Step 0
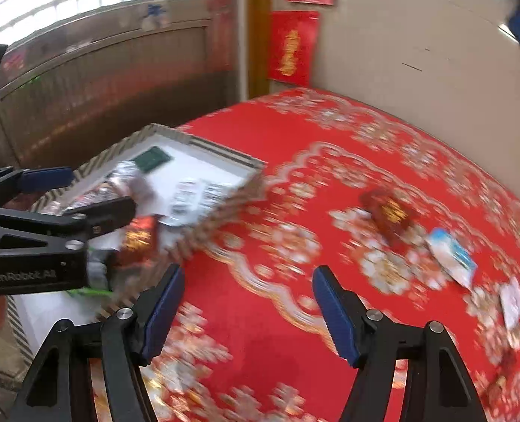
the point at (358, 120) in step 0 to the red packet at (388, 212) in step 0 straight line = 32.3 cm.
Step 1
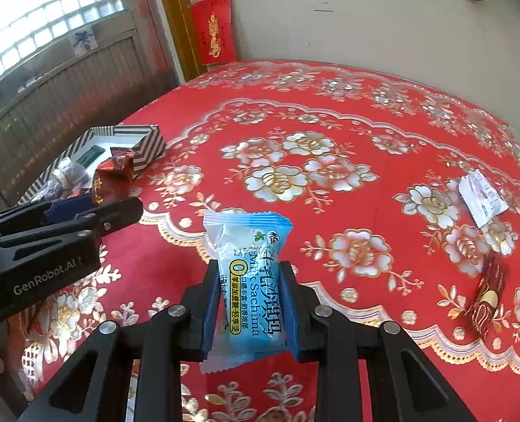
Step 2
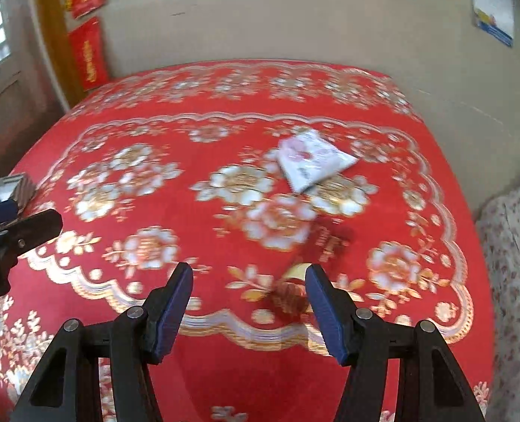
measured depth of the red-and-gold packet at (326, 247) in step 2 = 16.1 cm.
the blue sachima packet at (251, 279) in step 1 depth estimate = 9.9 cm.
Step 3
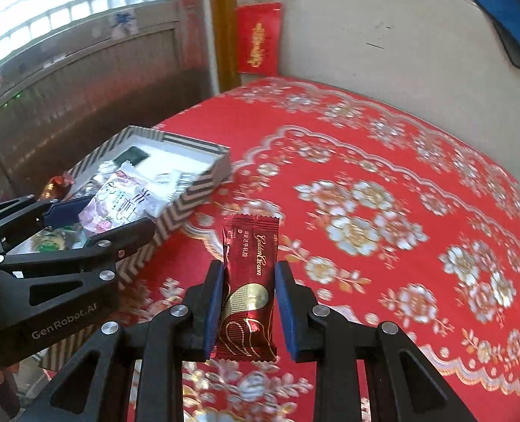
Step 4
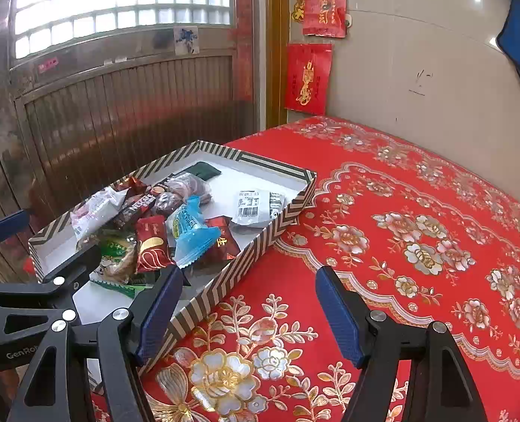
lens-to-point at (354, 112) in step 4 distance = 65.2 cm.
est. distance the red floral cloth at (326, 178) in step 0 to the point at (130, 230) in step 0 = 24.5 cm.
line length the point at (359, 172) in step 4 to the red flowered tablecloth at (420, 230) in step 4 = 16.0 cm.
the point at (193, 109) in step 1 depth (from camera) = 37.6 cm.
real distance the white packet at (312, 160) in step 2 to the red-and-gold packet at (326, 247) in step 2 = 8.6 cm.
